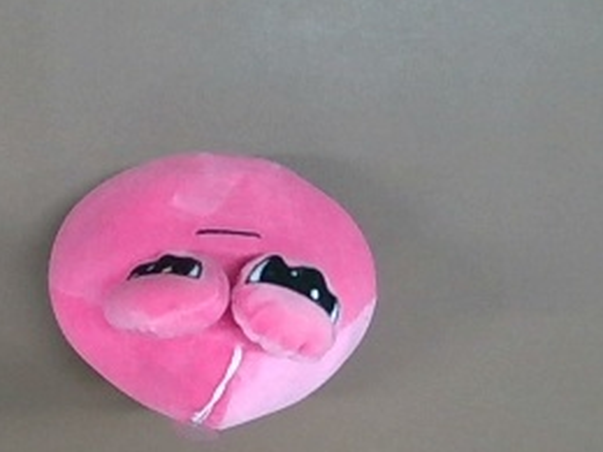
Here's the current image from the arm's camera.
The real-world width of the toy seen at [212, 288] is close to 168 mm.
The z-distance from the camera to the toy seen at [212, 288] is 426 mm.
